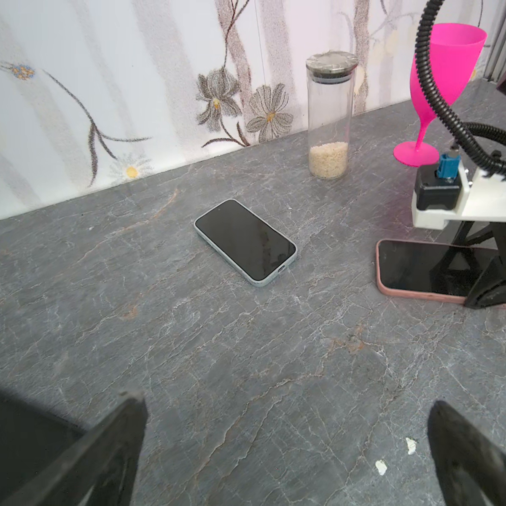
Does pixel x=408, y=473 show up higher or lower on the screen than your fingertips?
Lower
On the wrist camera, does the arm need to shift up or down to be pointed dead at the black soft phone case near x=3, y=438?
Down
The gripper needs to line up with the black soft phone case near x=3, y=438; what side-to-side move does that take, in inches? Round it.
10 inches left
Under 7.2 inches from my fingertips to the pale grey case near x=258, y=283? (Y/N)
N
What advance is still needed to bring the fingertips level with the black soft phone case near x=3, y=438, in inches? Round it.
Approximately 4 inches
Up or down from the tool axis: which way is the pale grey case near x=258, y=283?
Down
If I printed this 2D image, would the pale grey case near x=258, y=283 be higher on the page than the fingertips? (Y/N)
Y
